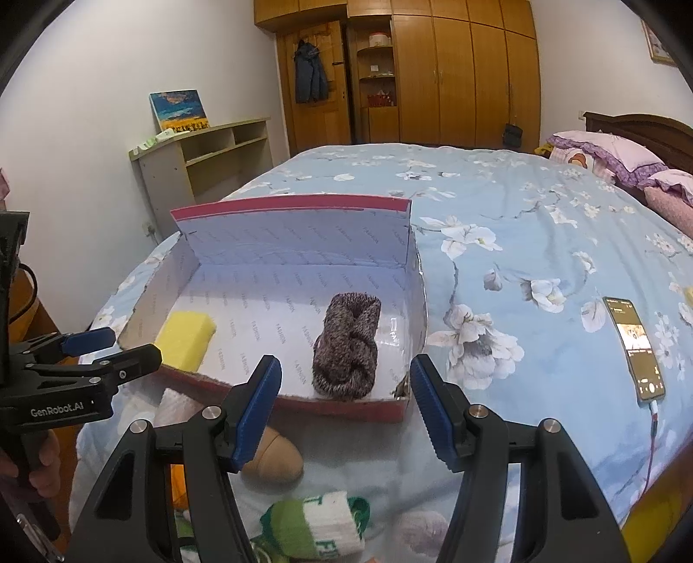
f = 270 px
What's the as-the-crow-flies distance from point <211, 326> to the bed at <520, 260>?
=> 37.7 centimetres
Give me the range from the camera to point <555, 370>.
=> 17.6 centimetres
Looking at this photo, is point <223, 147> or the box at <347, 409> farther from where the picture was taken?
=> Point <223, 147>
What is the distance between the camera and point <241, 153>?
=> 197.8 centimetres
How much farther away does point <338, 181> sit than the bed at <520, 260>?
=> 32.3 centimetres
